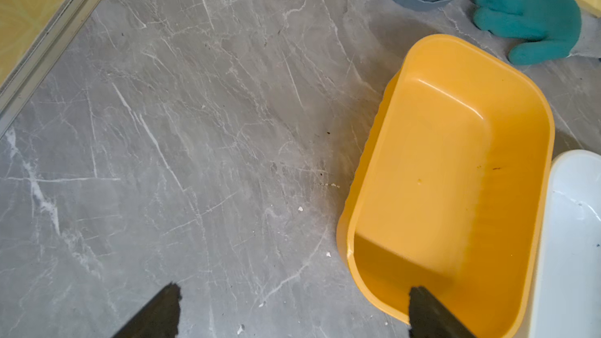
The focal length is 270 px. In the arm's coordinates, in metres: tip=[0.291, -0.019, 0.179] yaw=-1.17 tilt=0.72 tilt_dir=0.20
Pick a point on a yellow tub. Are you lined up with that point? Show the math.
Yellow tub: pixel (440, 222)
Where the gripper would land if it went straight down: (259, 247)
Error right in the image ≈ 0.193 m
Error up in the image ≈ 0.022 m
Image right, in the arm's axes = (cos(yaw), sin(yaw)) = (cos(-1.17), sin(-1.17)) = (0.390, -0.921)
Image up, in the arm's axes = (-sin(yaw), cos(yaw)) = (0.921, 0.390)
Move = error right * image right + error up * image up = 0.193 * (0.390, -0.921) + 0.022 * (0.921, 0.390) = (0.096, -0.169) m
New position = tip + move = (0.291, -0.019) + (0.096, -0.169) = (0.387, -0.188) m
Distance to move = sqrt(0.096^2 + (-0.169)^2) = 0.194 m
Lined up (within 0.02 m)? 0.194 >= 0.02, so no
